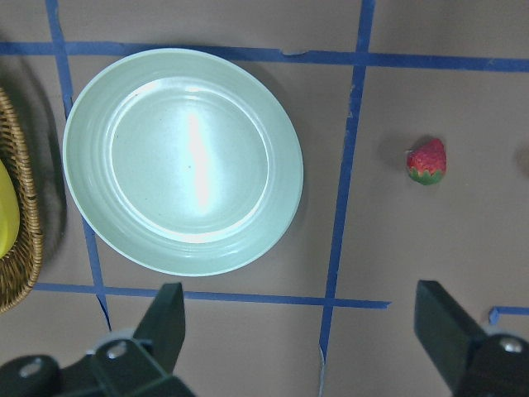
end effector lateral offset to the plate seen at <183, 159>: Left by 9 cm
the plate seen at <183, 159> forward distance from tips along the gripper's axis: 18 cm
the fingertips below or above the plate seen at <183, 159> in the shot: Below
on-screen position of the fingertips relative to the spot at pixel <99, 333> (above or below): Above
